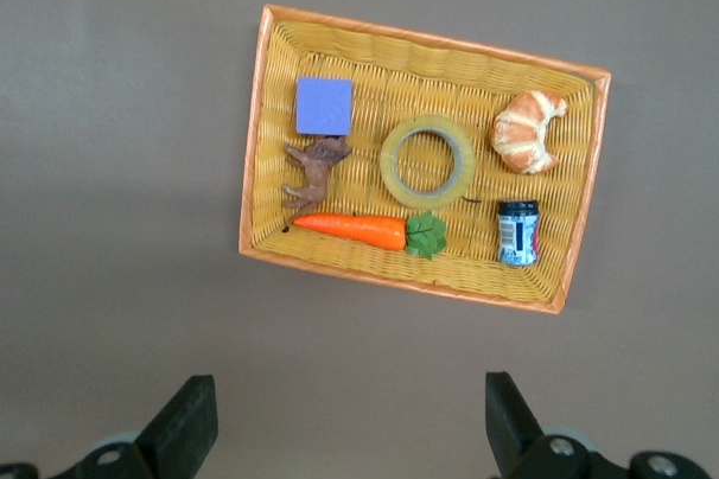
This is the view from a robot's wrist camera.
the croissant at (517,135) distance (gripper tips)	0.43 m
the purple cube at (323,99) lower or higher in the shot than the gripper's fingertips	higher
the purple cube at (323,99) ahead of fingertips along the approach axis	0.36 m
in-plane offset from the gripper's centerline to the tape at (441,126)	0.08 m to the right, 0.12 m up
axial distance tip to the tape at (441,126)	0.38 m
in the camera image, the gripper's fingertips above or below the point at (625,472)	above
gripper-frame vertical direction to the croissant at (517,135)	up
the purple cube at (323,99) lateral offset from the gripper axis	0.05 m to the left
